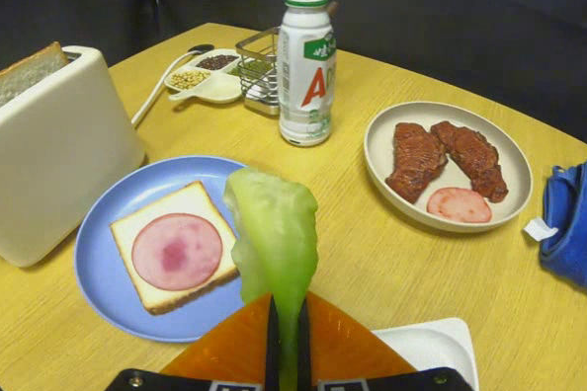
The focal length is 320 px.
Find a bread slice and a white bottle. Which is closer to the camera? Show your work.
Bread slice: at (158, 294), depth: about 22.3 cm
White bottle: at (305, 66), depth: about 30.4 cm
Depths: 22.3 < 30.4
Closer to the camera: bread slice
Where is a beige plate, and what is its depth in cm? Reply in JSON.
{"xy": [380, 143], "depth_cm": 37.8}
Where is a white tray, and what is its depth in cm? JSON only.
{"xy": [436, 347], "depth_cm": 19.6}
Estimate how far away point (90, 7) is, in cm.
68.6
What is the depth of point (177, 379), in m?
0.066
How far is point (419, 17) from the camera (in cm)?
50.6
